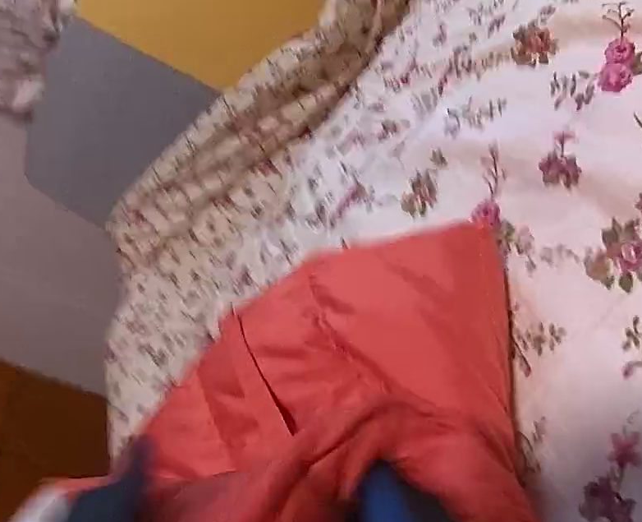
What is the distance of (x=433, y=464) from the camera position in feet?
0.369

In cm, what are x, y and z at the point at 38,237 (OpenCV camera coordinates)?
(-83.2, -9.1, 133.8)

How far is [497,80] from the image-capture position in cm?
23.9

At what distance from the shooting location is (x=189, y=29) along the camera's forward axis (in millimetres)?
779

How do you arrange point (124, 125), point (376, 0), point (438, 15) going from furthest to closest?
point (124, 125)
point (376, 0)
point (438, 15)

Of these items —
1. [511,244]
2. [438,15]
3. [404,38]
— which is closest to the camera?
[511,244]

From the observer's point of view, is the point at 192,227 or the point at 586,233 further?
the point at 192,227

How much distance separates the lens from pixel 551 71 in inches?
8.21

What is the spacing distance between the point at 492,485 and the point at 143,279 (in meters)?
0.871

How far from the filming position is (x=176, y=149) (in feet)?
2.819

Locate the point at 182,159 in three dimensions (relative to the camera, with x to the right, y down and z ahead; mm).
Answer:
(-239, -184, 858)

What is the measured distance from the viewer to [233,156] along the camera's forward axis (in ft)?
2.806

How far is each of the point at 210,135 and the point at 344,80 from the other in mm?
242

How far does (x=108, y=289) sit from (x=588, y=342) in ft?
5.139

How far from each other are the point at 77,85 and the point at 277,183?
0.433 m

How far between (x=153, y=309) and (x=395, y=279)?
0.698 m

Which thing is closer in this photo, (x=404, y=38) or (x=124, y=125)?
(x=404, y=38)

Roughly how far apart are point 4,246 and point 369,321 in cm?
151.9

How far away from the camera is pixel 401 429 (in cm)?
11.9

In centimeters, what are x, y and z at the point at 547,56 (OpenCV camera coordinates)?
(11.1, -10.0, 21.3)

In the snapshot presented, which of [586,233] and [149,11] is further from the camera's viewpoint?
[149,11]

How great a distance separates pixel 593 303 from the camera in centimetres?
15.5

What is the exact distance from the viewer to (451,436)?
120 mm
